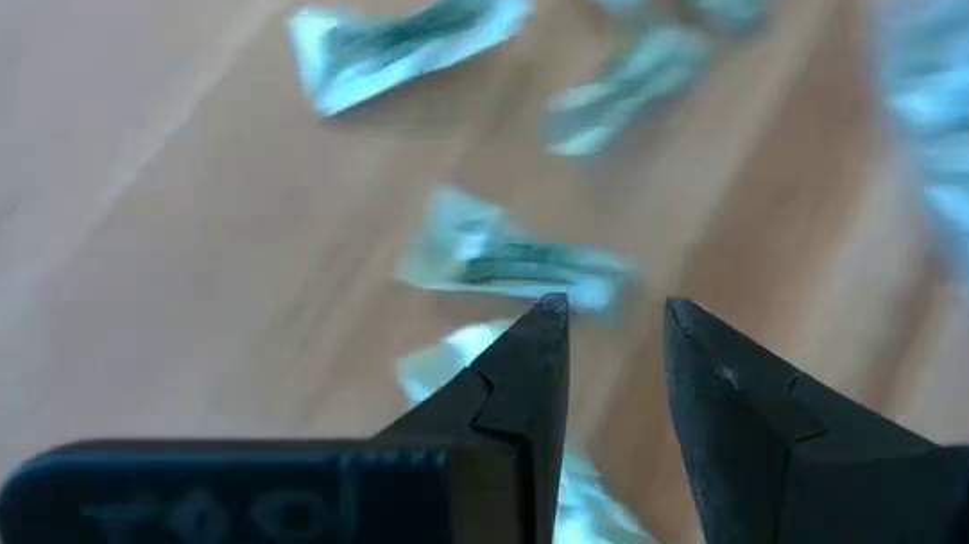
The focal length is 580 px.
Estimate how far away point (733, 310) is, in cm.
17.8
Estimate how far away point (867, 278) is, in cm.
19.1
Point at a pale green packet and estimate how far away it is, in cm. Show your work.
Position in the image: (471, 251)
Edges: (420, 230), (609, 311)
Size in pixels = sqrt((609 - 420)**2 + (311 - 230)**2) = 206 px
Actual size ~ 5.5 cm
Distance = focal length * actual size / size in pixels = 580 * 5.5 / 206 = 15.5 cm
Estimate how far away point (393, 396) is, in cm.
15.1
